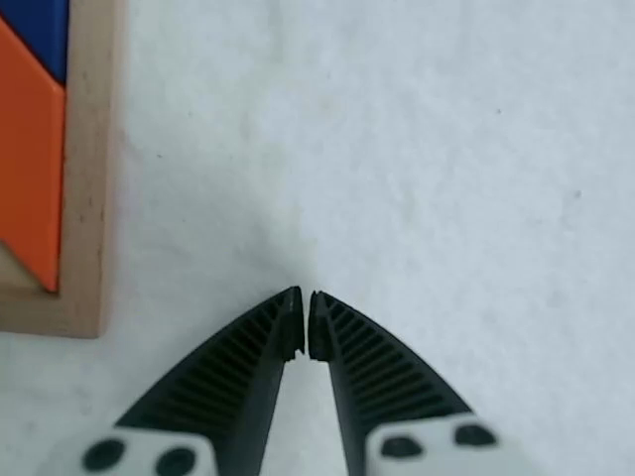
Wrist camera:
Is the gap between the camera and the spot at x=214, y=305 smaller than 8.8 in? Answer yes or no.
yes

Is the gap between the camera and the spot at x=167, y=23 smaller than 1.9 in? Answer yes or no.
no

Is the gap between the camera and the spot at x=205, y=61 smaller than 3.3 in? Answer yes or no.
no

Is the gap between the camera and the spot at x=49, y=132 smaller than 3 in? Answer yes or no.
no

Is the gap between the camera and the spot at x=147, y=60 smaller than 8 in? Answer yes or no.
yes

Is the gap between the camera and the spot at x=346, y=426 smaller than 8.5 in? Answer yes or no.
yes

